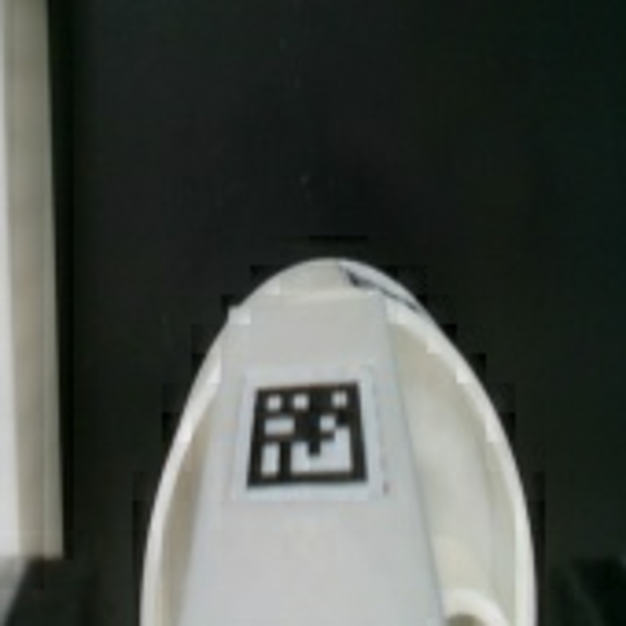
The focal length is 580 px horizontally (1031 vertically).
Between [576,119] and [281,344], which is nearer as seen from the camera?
[281,344]

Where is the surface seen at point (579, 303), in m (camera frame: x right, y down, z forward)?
(0.080, -0.002, 0.178)

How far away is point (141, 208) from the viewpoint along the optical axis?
167mm

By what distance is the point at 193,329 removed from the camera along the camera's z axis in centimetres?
17.2

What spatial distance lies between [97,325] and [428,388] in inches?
3.81

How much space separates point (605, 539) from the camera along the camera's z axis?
0.187 m

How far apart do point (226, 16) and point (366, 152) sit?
0.150ft

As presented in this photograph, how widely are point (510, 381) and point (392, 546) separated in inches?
4.21

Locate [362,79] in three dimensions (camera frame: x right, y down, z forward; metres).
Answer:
(0.014, -0.038, 0.167)

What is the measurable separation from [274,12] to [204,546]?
0.339 ft

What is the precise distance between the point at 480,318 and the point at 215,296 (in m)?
0.079

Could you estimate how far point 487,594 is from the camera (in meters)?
0.158

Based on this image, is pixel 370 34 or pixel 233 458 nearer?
pixel 233 458

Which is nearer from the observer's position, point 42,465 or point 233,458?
point 233,458

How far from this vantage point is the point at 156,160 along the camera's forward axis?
0.545 feet

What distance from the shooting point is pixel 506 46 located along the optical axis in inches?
6.65

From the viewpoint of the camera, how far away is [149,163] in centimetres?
16.6

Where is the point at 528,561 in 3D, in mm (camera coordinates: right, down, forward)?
(56, 36, 156)

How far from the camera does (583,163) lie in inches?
6.85

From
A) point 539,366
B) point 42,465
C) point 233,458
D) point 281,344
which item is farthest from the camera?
point 539,366

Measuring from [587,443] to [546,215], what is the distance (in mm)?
42

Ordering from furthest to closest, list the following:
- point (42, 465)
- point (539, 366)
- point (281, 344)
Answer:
point (539, 366), point (42, 465), point (281, 344)

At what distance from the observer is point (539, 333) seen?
0.586ft
